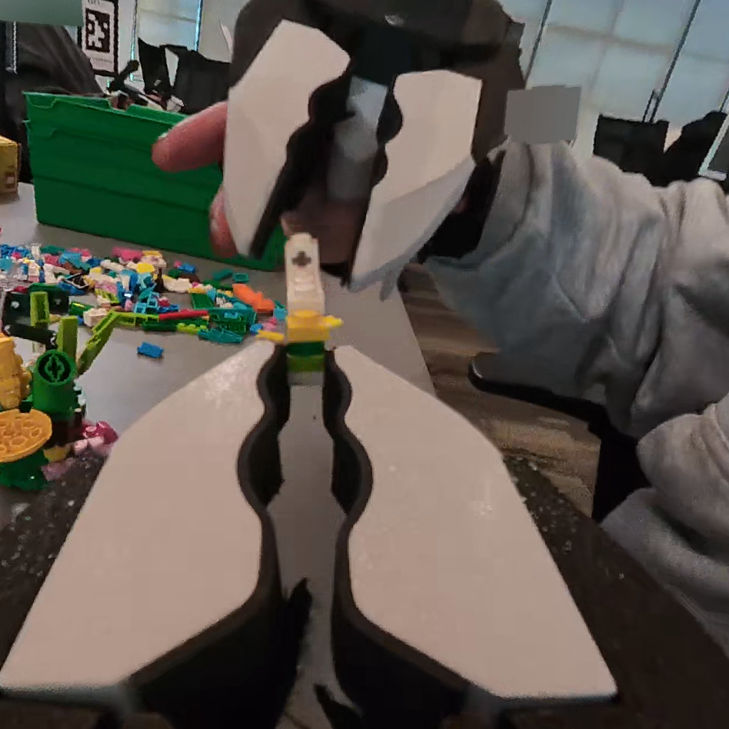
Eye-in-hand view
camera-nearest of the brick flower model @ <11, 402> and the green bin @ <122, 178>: the brick flower model
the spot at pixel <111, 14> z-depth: 2654 mm
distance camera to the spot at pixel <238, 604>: 69 mm
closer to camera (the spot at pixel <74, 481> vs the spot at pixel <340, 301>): the spot at pixel <74, 481>
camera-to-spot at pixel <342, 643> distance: 72 mm
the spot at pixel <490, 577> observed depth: 76 mm
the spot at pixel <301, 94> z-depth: 183 mm
